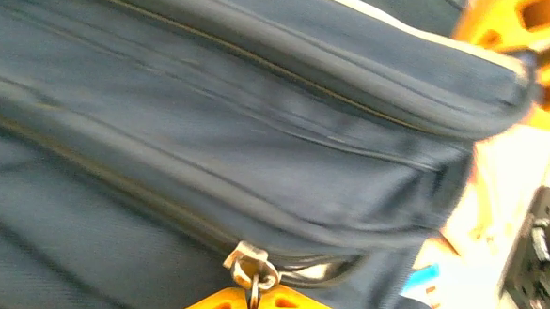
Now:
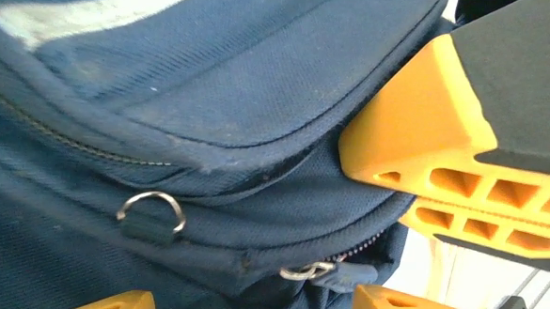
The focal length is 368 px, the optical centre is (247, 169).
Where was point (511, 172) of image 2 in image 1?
out of view
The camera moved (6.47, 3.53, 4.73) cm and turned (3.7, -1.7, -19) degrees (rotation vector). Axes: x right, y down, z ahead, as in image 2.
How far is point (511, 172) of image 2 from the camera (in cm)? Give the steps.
Match in image 1: out of view, so can't triangulate
Depth by eye ≈ 7.7 cm
